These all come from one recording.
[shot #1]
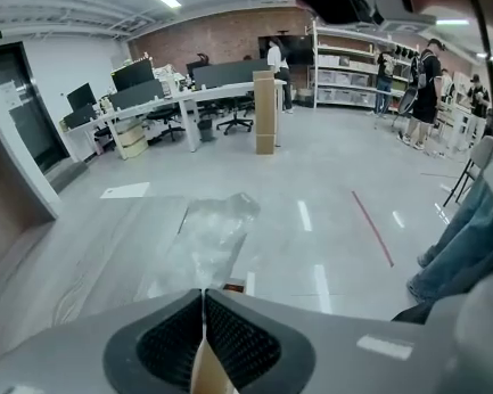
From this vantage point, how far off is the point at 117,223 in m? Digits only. 0.23
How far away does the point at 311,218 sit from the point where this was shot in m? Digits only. 1.29
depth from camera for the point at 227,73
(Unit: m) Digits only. 1.71
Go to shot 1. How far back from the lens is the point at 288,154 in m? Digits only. 2.07
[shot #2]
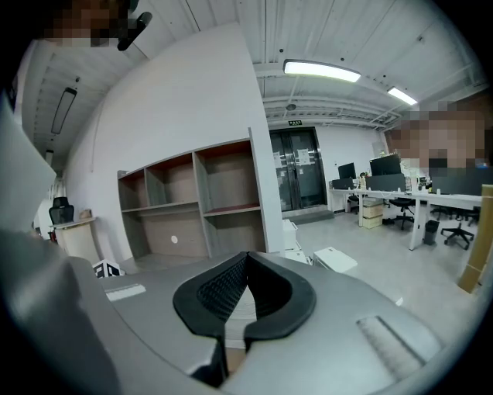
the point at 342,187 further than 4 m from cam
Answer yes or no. No
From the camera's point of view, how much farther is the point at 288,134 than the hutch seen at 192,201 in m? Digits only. 2.68
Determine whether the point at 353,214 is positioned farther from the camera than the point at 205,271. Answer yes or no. Yes
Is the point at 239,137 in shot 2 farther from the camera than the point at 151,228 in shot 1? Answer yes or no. Yes
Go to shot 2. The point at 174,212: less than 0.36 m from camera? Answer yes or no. No
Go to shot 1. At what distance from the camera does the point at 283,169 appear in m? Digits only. 1.82
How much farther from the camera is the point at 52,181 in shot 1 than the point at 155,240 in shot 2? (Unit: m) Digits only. 1.04
